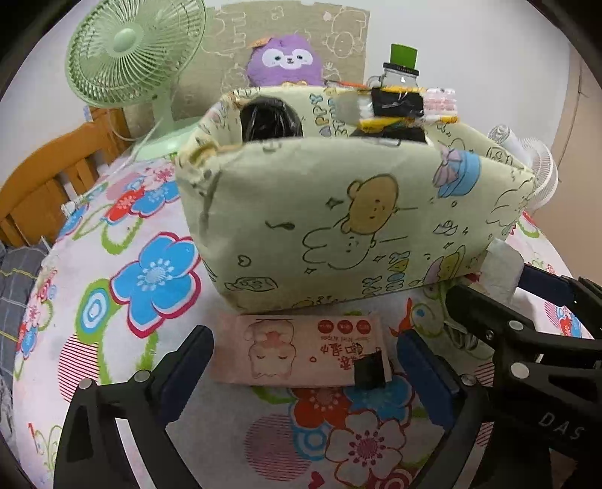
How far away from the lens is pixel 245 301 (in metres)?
0.112

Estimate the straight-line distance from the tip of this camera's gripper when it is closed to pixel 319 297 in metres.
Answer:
0.022

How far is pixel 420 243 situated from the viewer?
0.098 meters

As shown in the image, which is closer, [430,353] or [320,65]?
[430,353]

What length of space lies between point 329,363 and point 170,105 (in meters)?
0.447

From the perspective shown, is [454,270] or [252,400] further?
[454,270]

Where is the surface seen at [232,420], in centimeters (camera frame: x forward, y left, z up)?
(9.3, 3.6, -7.9)

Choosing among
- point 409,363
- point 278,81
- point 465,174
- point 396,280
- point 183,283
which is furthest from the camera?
point 278,81

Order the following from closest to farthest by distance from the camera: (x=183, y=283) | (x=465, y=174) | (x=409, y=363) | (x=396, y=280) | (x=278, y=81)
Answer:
(x=465, y=174), (x=409, y=363), (x=396, y=280), (x=183, y=283), (x=278, y=81)

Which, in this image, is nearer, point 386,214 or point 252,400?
point 386,214

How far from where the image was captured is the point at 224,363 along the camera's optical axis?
108mm

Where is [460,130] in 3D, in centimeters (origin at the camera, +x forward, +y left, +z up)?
(13.6, -13.1, 11.0)

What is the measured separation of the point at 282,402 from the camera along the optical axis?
10.1 centimetres

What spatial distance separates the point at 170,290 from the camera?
0.460 feet

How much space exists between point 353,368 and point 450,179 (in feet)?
0.320

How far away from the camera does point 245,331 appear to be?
0.118 metres

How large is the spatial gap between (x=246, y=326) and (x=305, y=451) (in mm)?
74

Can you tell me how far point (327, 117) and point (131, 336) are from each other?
0.231 m

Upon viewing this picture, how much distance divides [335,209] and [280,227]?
0.059 ft

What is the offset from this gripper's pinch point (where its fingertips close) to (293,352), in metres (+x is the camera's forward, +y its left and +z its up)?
(-0.021, 0.005, -0.010)

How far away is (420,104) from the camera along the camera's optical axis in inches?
3.83

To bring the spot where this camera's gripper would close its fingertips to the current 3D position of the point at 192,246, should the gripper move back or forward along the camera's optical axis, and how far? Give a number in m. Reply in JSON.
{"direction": "forward", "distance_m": 0.036}

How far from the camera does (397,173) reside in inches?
2.52

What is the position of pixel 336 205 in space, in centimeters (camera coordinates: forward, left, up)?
(6.8, -1.0, 1.7)

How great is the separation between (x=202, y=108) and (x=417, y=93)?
1.574ft

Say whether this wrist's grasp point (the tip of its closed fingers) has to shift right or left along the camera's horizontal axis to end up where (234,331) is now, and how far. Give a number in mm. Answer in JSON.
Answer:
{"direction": "left", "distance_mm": 38}

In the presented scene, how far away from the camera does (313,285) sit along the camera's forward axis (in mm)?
104
